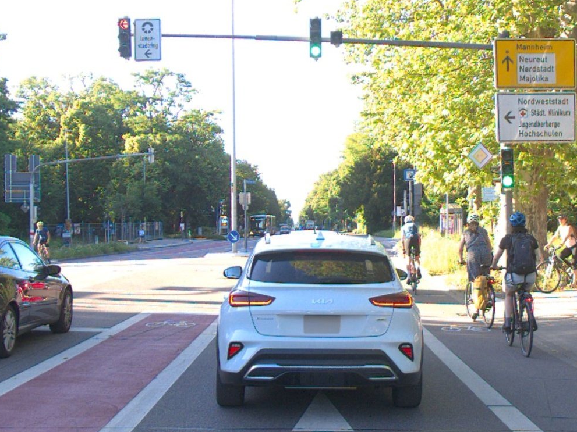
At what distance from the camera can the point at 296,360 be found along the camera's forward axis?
760 centimetres

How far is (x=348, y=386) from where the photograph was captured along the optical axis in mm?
7526

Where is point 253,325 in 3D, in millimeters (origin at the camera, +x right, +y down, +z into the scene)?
(-277, 845, 7597)

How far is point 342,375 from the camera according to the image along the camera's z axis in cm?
750

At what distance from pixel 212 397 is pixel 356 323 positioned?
1926 millimetres

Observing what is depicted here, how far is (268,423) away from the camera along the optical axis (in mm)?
7461

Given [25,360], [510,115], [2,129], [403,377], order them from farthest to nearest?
[2,129] → [510,115] → [25,360] → [403,377]

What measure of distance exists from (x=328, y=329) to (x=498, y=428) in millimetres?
1545

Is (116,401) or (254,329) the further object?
(116,401)

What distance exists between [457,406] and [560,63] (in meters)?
13.6

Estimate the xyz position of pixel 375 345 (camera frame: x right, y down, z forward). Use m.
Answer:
(0.70, 0.99, 7.48)

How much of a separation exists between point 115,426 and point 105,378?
7.92 ft

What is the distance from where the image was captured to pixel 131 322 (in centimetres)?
1556

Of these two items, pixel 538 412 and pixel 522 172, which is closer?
pixel 538 412

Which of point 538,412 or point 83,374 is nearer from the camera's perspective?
point 538,412

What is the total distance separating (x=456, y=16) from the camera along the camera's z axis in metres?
21.7

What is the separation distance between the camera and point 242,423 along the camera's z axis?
751cm

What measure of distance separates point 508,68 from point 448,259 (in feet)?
37.6

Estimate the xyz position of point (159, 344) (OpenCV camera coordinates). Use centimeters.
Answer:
(-171, 164, 1264)

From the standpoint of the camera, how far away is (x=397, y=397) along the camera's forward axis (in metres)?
7.71

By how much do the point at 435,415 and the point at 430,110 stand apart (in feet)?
59.8

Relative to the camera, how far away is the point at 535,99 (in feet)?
66.4

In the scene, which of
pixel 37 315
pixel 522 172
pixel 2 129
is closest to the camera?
pixel 37 315
